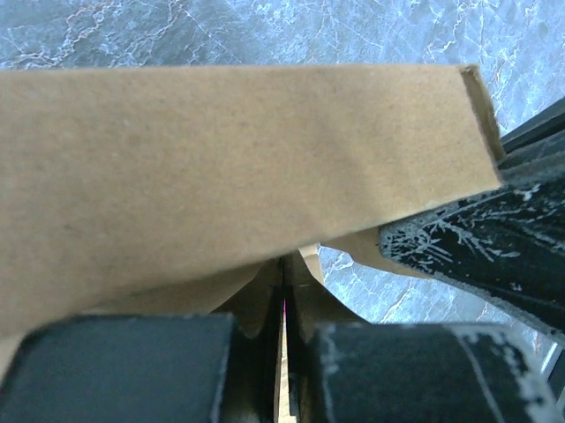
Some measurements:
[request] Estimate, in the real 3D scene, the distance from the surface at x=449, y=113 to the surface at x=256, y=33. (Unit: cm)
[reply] 11.6
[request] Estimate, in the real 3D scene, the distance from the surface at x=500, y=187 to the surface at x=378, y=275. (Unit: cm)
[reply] 12.3
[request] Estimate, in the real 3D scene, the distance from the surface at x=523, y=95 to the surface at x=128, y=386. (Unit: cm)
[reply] 30.3
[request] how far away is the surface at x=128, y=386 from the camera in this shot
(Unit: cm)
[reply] 3.0
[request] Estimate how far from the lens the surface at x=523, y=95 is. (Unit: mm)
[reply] 248
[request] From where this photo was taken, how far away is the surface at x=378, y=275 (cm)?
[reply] 18.1
